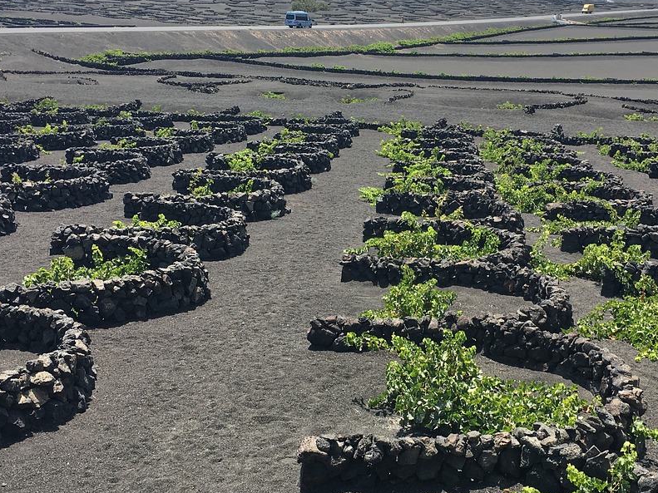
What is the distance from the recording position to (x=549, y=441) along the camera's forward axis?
1094 centimetres

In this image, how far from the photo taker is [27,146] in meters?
40.3

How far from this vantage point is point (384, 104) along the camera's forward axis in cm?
6052

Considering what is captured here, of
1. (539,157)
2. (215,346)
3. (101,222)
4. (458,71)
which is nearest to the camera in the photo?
(215,346)

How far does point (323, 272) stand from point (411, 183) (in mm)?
10086

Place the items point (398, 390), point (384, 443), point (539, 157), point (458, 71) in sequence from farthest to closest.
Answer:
point (458, 71), point (539, 157), point (398, 390), point (384, 443)

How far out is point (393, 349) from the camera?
51.5 feet

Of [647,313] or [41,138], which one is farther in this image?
[41,138]

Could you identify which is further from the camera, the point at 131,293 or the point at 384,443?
the point at 131,293

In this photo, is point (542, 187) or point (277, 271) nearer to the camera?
point (277, 271)

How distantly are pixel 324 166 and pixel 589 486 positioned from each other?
29.8 meters

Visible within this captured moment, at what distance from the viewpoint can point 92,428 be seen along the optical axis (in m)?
13.3

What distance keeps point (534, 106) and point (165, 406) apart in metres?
49.0

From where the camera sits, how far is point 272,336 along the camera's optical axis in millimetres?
17051

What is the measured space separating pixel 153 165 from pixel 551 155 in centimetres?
2044

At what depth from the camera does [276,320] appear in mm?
18050

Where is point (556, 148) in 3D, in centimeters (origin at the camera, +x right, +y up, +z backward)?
(1259, 544, -4152)

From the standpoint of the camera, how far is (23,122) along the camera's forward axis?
48713mm

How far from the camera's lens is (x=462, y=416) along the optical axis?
12.2 m

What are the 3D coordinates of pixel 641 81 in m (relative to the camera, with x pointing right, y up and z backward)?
(28.15, 14.91, -67.10)

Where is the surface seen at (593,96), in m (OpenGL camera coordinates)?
(21.73, 12.30, -61.47)

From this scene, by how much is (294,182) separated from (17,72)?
47790 millimetres

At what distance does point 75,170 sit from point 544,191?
19857 mm
